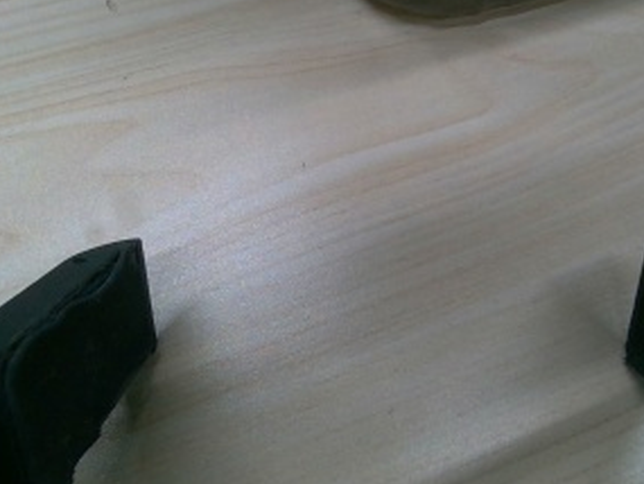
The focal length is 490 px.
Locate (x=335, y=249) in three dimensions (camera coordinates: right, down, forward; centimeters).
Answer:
(0.3, 0.2, 10.6)

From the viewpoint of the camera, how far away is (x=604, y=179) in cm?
11.0

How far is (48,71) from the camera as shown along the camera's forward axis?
0.436 feet

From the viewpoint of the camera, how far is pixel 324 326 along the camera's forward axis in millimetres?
99

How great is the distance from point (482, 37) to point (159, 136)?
0.293 feet

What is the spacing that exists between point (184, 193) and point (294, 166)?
2.6cm

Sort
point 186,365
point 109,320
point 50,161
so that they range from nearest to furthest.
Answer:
point 109,320 < point 186,365 < point 50,161

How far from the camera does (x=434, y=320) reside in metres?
0.098

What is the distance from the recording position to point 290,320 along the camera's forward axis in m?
0.100

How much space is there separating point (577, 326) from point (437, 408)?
0.108 feet

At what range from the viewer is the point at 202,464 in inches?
3.51

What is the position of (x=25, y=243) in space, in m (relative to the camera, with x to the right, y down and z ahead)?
(-0.065, 0.000, 0.111)

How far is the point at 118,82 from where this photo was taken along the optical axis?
0.426ft

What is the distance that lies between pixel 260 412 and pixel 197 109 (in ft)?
0.248

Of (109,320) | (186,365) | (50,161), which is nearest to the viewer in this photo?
(109,320)

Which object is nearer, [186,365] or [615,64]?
[186,365]

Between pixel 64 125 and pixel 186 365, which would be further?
pixel 64 125

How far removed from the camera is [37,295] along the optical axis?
0.069 metres

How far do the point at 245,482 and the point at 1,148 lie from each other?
0.323ft

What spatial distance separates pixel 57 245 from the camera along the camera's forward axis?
11.0 centimetres

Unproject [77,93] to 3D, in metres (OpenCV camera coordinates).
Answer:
(-0.063, -0.038, 0.129)

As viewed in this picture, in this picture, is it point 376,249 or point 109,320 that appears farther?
point 376,249

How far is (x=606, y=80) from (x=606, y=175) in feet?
0.099
